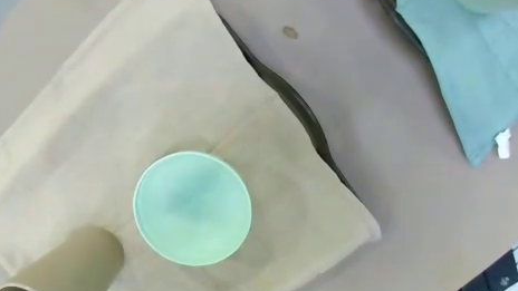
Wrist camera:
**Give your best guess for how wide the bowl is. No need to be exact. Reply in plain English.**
The bowl is approximately 11 cm in width.

